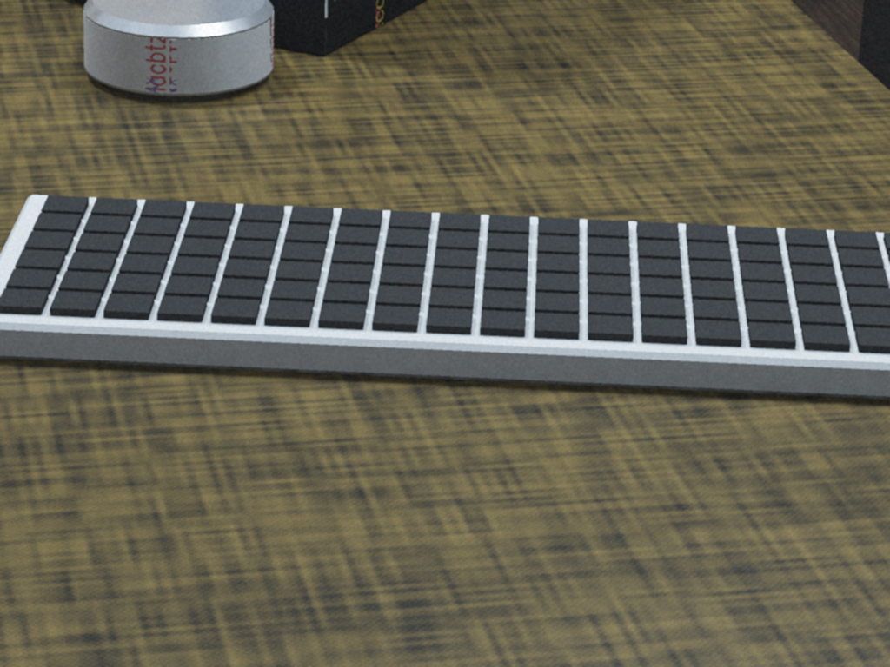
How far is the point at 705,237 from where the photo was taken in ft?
3.704

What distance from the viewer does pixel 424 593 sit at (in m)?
0.896

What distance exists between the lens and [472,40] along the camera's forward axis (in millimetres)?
1402

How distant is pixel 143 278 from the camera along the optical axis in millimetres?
1074

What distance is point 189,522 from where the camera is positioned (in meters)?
0.934

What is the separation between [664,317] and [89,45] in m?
0.373

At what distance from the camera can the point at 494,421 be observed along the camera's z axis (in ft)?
3.316

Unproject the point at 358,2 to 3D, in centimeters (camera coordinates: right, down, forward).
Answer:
(-4.1, -15.6, 139.1)

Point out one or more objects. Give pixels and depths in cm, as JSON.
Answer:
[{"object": "keyboard", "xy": [448, 296], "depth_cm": 106.7}]

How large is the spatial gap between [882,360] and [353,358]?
0.185 meters

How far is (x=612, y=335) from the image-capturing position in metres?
1.041

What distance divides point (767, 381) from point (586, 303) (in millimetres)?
77

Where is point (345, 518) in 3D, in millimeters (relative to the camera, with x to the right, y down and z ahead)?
(-32, 59, 940)

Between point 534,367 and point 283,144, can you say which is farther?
point 283,144

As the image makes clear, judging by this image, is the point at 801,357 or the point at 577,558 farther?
the point at 801,357

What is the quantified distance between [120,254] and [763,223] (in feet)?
0.869

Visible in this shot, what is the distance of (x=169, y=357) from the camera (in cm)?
104.1
